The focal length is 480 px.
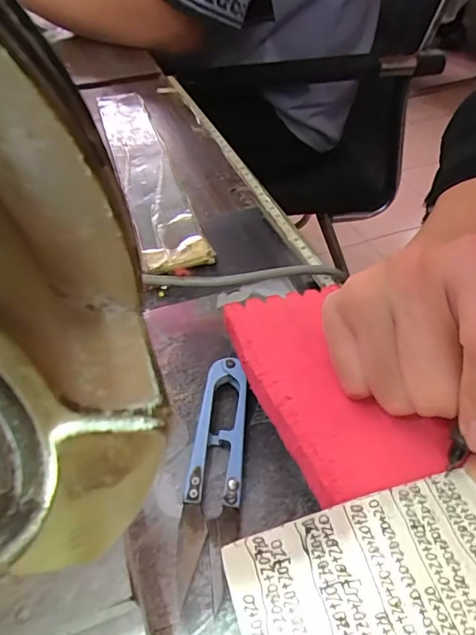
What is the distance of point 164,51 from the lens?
1.755 feet

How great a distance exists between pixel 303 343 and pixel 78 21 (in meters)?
0.500

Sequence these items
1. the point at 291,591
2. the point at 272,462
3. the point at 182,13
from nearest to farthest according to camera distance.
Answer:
the point at 291,591 → the point at 272,462 → the point at 182,13

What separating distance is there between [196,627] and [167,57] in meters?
0.561

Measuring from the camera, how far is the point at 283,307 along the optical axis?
0.250 m

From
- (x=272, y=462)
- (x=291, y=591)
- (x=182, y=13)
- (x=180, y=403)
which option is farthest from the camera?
(x=182, y=13)

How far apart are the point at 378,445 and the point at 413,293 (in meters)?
0.059

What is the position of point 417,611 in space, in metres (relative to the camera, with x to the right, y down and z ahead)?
(0.052, 0.086, 0.140)

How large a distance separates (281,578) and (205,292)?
164 millimetres

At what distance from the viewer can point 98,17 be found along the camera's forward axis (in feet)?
1.615

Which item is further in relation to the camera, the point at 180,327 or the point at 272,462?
the point at 180,327

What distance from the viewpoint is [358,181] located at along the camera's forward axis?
0.793 metres

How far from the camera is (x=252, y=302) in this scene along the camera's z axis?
0.249 m

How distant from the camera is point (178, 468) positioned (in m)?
0.203

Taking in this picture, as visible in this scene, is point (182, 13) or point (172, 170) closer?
point (172, 170)

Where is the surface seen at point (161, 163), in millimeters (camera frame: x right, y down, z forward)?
(-59, -119, 371)

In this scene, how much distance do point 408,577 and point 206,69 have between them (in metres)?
0.592

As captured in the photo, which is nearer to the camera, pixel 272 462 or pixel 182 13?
pixel 272 462

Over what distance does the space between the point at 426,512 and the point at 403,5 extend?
0.824m

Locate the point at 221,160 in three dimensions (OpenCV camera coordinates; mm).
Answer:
(-13, -128, 390)

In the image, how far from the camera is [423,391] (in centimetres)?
16.3

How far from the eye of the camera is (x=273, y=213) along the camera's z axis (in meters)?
0.337

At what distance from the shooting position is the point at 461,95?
1.911m
